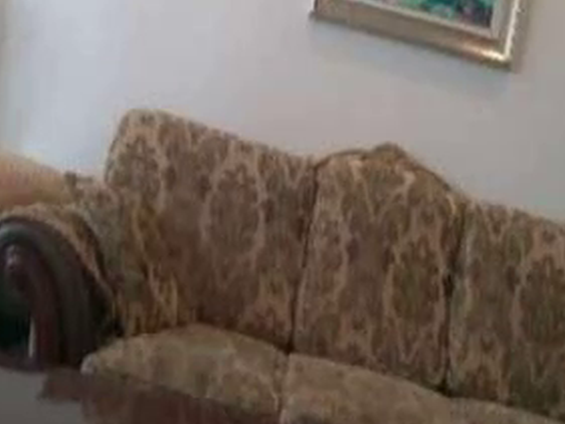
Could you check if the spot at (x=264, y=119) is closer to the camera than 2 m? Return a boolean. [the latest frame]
false
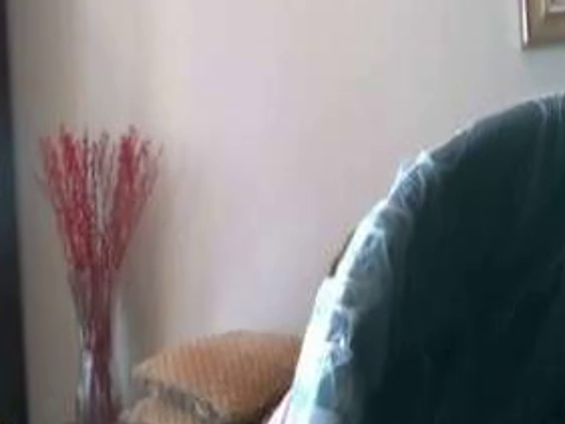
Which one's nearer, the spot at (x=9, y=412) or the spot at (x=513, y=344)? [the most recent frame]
the spot at (x=513, y=344)
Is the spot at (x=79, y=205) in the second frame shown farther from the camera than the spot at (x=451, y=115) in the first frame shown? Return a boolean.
false
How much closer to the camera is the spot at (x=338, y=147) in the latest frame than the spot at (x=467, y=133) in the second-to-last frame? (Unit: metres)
0.36 m
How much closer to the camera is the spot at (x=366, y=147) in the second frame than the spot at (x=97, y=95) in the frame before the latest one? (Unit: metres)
0.41 m
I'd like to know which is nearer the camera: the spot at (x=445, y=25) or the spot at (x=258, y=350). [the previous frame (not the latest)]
the spot at (x=258, y=350)
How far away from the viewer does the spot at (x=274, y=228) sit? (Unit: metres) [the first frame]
2.33 m
